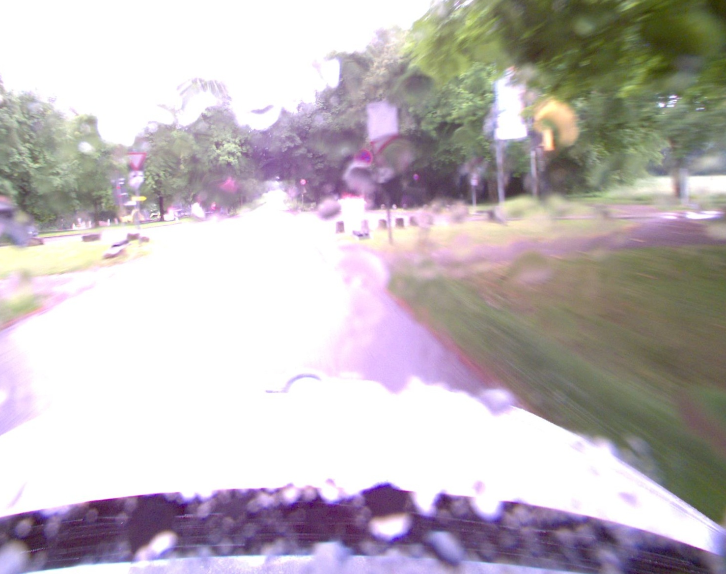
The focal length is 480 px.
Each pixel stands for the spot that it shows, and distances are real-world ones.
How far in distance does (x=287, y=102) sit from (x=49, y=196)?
82.4 ft

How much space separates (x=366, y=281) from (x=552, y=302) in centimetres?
287

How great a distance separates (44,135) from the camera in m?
37.4

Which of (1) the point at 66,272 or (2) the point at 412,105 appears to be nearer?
(1) the point at 66,272

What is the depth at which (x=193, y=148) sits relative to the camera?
46473 mm

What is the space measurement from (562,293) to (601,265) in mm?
2134

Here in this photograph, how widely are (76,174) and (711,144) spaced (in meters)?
44.0

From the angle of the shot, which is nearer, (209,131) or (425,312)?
(425,312)

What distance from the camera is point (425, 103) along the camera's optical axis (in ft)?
137

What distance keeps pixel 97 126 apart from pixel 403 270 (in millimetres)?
46368

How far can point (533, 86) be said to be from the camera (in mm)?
13792

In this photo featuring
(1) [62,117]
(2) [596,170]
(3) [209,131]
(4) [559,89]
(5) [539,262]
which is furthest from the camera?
(2) [596,170]

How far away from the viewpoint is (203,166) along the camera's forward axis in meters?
47.9

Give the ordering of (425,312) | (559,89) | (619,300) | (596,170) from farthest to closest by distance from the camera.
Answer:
(596,170), (559,89), (619,300), (425,312)

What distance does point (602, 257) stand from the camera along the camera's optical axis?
34.8 feet

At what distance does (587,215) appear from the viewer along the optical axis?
2229 cm

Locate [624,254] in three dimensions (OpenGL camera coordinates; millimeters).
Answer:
(5131, 759, -10822)

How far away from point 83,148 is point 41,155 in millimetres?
3907

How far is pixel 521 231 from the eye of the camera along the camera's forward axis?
15872mm

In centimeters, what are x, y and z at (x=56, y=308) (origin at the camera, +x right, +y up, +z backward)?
(-479, -39, -688)

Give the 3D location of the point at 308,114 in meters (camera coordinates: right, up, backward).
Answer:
(-5.83, 18.06, -48.59)

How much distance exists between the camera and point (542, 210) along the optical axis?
2714 centimetres

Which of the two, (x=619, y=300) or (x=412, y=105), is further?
(x=412, y=105)
